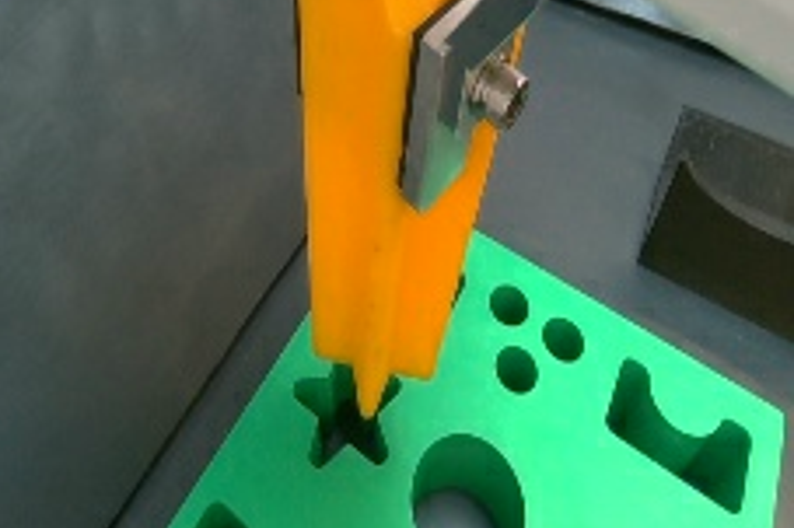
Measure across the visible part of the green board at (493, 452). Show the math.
Real span ≈ 27.1 cm
Edge pixels: (222, 452), (778, 452)
Span in the image = 778 - 222 = 556 px
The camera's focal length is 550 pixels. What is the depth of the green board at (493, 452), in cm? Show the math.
Distance = focal length · real span / span in the image = 550 · 27.1 / 556 = 26.8 cm
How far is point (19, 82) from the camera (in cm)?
29.6
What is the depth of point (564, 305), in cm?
31.1
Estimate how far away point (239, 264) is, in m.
0.37
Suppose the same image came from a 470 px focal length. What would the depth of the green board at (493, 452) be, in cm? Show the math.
Distance = focal length · real span / span in the image = 470 · 27.1 / 556 = 22.9 cm
